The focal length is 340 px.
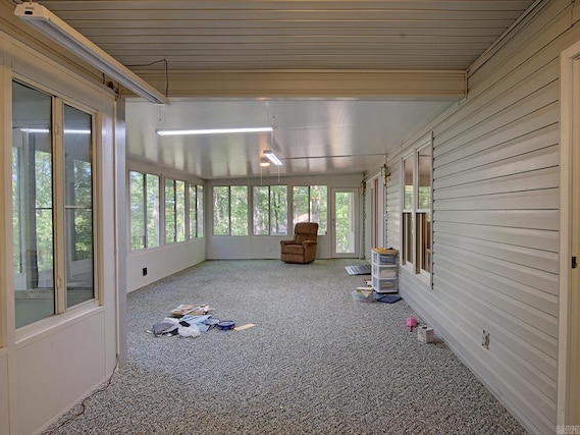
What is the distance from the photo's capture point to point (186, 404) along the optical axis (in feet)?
7.55

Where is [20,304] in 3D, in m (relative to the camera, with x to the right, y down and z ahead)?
(-1.58, 0.51, 1.97)

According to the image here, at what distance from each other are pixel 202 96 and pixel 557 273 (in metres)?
2.62

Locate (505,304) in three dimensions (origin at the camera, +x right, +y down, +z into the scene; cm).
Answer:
(143, 58, 235)

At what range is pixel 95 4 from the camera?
1.82 meters

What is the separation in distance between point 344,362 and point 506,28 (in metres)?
2.69

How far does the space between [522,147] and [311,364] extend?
2.22 metres

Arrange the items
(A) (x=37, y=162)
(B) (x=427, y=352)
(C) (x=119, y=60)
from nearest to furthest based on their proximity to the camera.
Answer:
1. (A) (x=37, y=162)
2. (C) (x=119, y=60)
3. (B) (x=427, y=352)

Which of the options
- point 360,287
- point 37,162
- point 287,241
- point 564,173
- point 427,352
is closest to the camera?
point 564,173

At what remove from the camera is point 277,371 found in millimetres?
2793

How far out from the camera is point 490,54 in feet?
8.05

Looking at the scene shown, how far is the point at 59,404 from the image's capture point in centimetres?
213

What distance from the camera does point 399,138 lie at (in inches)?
198

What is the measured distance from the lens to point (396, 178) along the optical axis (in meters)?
5.83

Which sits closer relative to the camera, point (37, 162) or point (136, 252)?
point (37, 162)

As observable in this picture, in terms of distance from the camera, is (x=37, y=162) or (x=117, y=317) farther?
(x=117, y=317)

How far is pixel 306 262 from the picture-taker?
8.75 meters

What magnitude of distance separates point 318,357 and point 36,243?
2.35 meters

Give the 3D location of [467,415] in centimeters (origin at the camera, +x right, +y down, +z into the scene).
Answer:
(111, 124, 221)

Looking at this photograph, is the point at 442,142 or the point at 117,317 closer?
the point at 117,317

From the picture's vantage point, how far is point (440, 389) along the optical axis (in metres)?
2.52

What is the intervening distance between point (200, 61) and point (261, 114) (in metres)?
1.12

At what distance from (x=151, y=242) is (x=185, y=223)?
1782 millimetres
